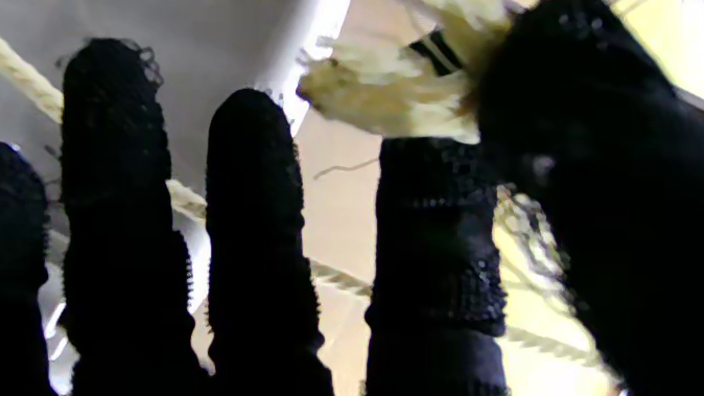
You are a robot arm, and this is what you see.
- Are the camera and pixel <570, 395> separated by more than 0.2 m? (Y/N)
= Y
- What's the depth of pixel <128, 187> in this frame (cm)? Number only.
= 8.2
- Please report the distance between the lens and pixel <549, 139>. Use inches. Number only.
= 3.1
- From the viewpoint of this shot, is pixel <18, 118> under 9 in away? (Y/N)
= Y
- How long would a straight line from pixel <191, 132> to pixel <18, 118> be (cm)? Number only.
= 4.6
